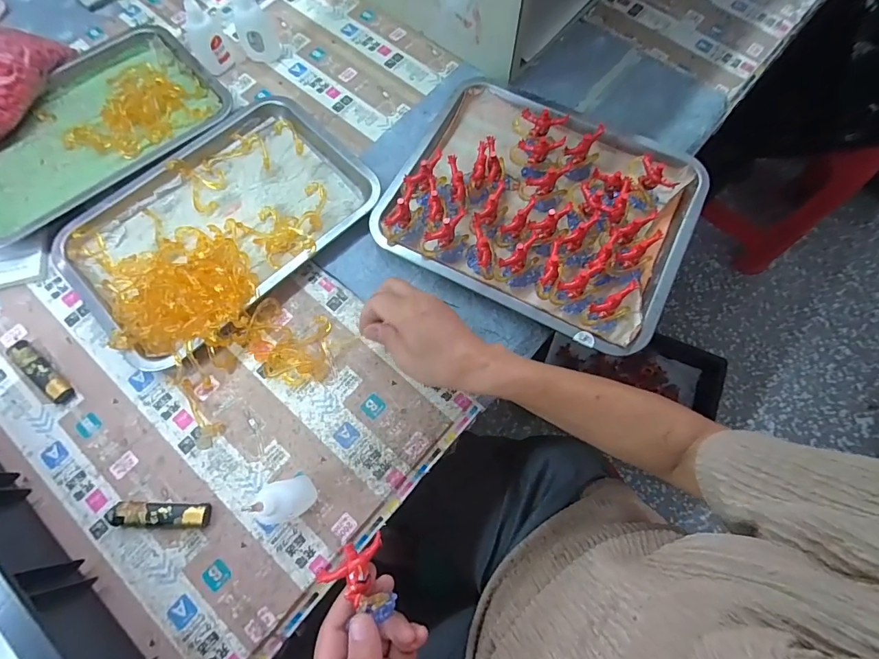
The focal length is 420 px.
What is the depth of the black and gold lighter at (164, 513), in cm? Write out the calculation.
Endpoints: (106, 513), (211, 516)
Physical size ~ 9.2 cm
Size in pixels = sqrt((211 - 106)**2 + (516 - 513)**2) = 105 px
Depth = focal length * physical size / size in pixels = 420 * 9.2 / 105 = 36.8 cm
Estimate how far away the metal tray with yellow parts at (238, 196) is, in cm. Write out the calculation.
Endpoints: (89, 310), (339, 144)
Physical size ~ 31.6 cm
Size in pixels = sqrt((339 - 89)**2 + (310 - 144)**2) = 300 px
Depth = focal length * physical size / size in pixels = 420 * 31.6 / 300 = 44.2 cm
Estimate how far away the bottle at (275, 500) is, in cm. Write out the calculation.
Endpoints: (242, 511), (316, 487)
Physical size ~ 6.2 cm
Size in pixels = sqrt((316 - 242)**2 + (511 - 487)**2) = 78 px
Depth = focal length * physical size / size in pixels = 420 * 6.2 / 78 = 33.4 cm
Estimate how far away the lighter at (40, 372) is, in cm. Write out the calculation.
Endpoints: (13, 344), (70, 401)
Physical size ~ 7.7 cm
Size in pixels = sqrt((70 - 13)**2 + (401 - 344)**2) = 81 px
Depth = focal length * physical size / size in pixels = 420 * 7.7 / 81 = 39.9 cm
